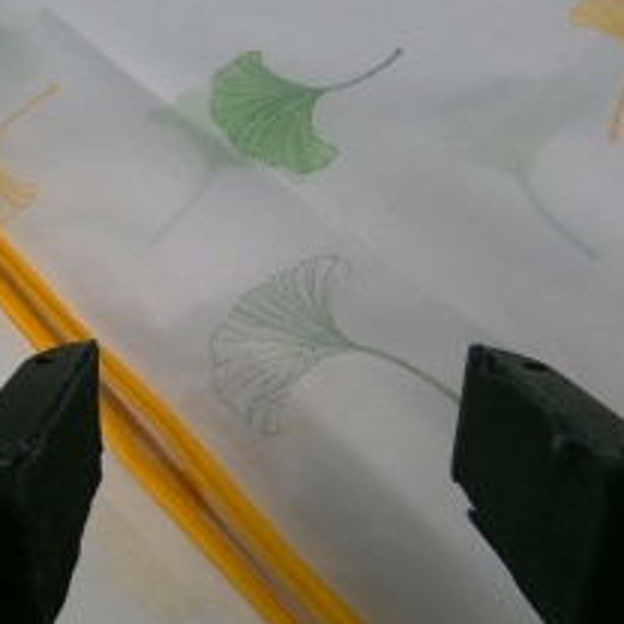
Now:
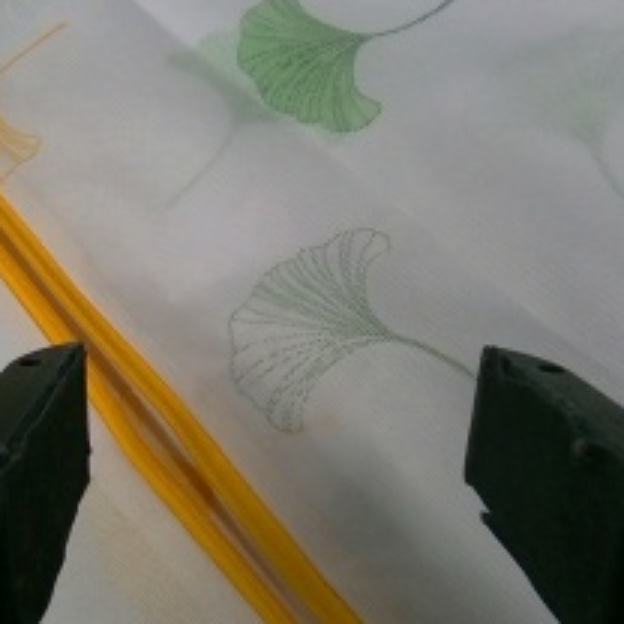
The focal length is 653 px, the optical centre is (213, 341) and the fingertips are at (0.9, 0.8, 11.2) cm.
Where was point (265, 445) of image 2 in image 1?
[246, 448]
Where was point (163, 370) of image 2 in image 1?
[152, 385]
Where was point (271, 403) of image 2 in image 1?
[250, 410]
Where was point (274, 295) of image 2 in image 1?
[249, 316]
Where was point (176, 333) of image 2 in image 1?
[163, 353]
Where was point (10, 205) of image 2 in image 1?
[10, 245]
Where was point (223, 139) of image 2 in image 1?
[200, 182]
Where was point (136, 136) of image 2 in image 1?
[122, 182]
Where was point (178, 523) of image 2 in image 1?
[171, 520]
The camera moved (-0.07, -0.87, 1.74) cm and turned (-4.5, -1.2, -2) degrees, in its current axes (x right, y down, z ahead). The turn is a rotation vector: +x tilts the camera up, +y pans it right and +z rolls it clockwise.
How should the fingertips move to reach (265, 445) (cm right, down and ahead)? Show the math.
In image 1: (246, 448)
Lens distortion: small
Corrected for the turn = (246, 448) rotated by (4.5, 1.2, 2) degrees = (257, 397)
Shift in y = 397 − 445 = -48 px
Pixels from centre = 397 − 341 = 56 px
Depth = (focal length × move down − pixels from centre × move ahead) / shift = (653 × (-0.87) − 56 × 1.74) / (-48) = (-568.11 − 97.44) / (-48) = -665.55 / (-48) = 13.9 cm
Right of the camera = (x − centre x) × depth / focal length = (265 − 213) × 13.9 / 653 = 1.1 cm
Down from the camera = (y − centre y) × depth / focal length = (445 − 341) × 13.9 / 653 = 2.2 cm
Offset = (right, down, depth) − fingertips = (1.1, 2.2, 13.9) − (0.9, 0.8, 11.2) = (0.2, 1.4, 2.7) cm
If I closed now, would that point be between the fingertips? no
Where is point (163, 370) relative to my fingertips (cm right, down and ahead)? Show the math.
In image 1: (152, 385)
Lens distortion: small
Corrected for the turn = (152, 385) rotated by (4.5, 1.2, 2) degrees = (165, 332)
Shift in y = 332 − 370 = -38 px
Pixels from centre = 332 − 341 = -9 px
Depth = (focal length × move down − pixels from centre × move ahead) / shift = (653 × (-0.87) − (-9) × 1.74) / (-38) = (-568.11 − (-15.66)) / (-38) = -552.45 / (-38) = 14.5 cm
Right of the camera = (x − centre x) × depth / focal length = (163 − 213) × 14.5 / 653 = -1.1 cm
Down from the camera = (y − centre y) × depth / focal length = (370 − 341) × 14.5 / 653 = 0.6 cm
Offset = (right, down, depth) − fingertips = (-1.1, 0.6, 14.5) − (0.9, 0.8, 11.2) = (-2.0, -0.2, 3.3) cm
If I closed now, would that point be between the fingertips? no
